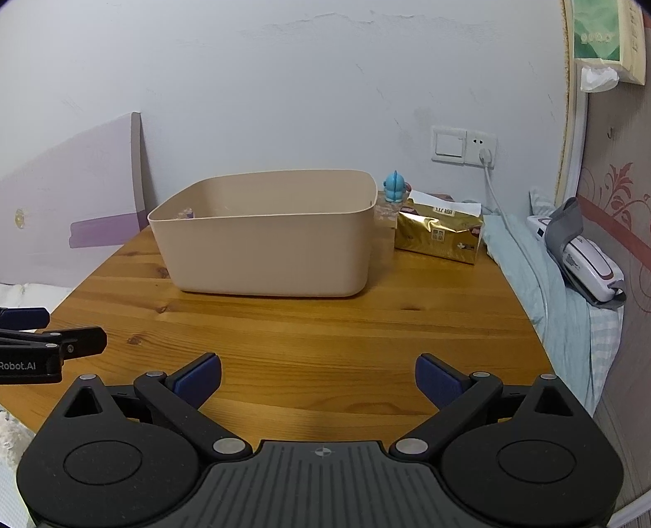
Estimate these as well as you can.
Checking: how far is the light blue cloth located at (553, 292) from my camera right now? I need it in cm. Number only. 42.3
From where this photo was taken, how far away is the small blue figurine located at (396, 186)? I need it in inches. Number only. 26.4
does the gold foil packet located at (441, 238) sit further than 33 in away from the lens No
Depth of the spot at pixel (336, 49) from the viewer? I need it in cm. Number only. 60.3
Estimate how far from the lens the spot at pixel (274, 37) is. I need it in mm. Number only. 596
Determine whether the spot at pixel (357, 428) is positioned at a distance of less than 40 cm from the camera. Yes
